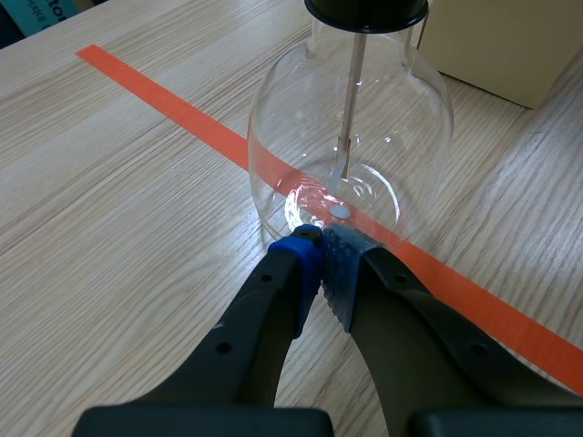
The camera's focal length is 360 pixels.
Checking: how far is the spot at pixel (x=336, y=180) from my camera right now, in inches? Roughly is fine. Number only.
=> 6
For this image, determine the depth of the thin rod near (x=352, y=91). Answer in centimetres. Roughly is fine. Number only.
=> 12
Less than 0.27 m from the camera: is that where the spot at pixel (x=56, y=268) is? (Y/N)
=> Y
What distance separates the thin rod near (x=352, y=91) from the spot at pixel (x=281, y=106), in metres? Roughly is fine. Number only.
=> 0.03
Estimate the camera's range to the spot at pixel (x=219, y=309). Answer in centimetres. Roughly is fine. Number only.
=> 18
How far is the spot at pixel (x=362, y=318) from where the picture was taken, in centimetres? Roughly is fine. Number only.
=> 12
